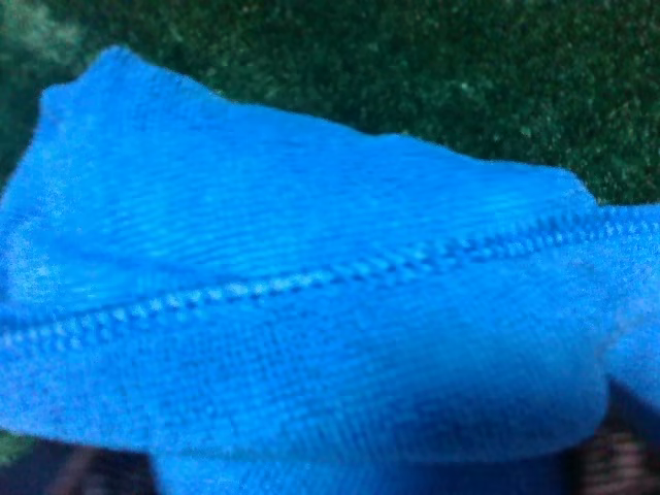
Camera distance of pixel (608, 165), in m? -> 0.124 m.
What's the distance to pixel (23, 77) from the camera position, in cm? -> 12.0 cm.
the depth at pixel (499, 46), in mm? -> 119 mm.
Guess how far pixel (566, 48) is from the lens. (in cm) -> 11.9 cm.
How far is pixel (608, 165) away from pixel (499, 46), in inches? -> 1.3 in.
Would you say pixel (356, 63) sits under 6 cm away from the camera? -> Nope.
